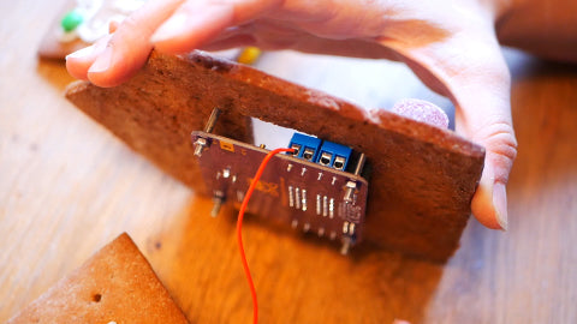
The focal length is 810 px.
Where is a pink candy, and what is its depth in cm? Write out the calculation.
Location: (421, 112)
Edge pixels: (394, 103), (447, 120)
Span in pixels = √((447 - 394)² + (120 - 103)²) = 56 px
Physical span ≈ 1.8 cm
Distance = focal length × physical span / span in pixels = 810 × 1.8 / 56 = 26.0 cm
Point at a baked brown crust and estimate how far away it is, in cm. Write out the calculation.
Location: (387, 142)
Edge pixels: (73, 84), (474, 192)
Span in pixels = √((474 - 73)² + (192 - 84)²) = 415 px
Physical span ≈ 13.5 cm
Distance = focal length × physical span / span in pixels = 810 × 13.5 / 415 = 26.3 cm
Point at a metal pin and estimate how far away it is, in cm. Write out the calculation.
Location: (351, 183)
Edge pixels: (346, 202), (363, 154)
Span in pixels = √((363 - 346)² + (202 - 154)²) = 51 px
Physical span ≈ 1.6 cm
Distance = focal length × physical span / span in pixels = 810 × 1.6 / 51 = 25.4 cm
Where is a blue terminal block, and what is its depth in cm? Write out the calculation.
Location: (334, 155)
Edge pixels: (317, 154), (350, 157)
Span in pixels = √((350 - 317)² + (157 - 154)²) = 33 px
Physical span ≈ 1.0 cm
Distance = focal length × physical span / span in pixels = 810 × 1.0 / 33 = 24.5 cm
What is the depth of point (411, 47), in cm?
29.2
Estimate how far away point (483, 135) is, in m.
0.271
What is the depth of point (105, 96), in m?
0.282
